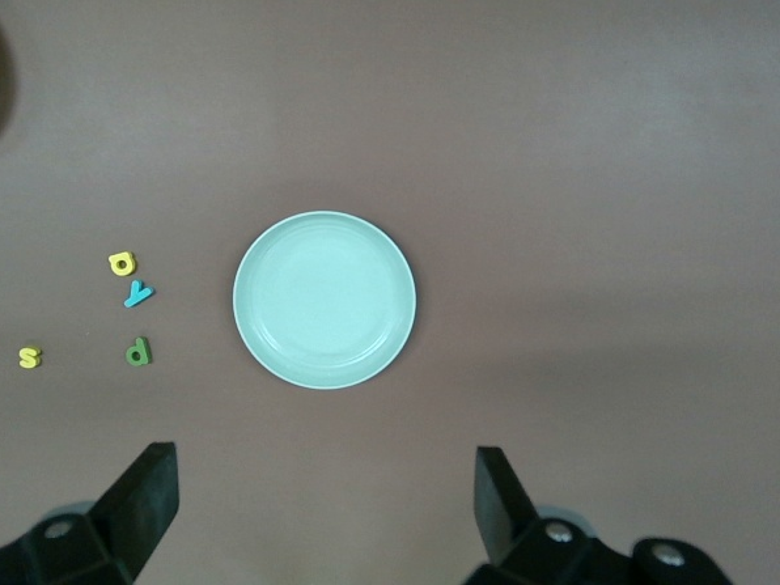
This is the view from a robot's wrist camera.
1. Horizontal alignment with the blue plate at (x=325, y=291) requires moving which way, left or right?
Left
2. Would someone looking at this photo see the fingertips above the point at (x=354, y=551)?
Yes
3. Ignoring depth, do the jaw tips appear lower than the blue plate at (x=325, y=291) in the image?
Yes
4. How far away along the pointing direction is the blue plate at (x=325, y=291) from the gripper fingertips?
40.7 cm
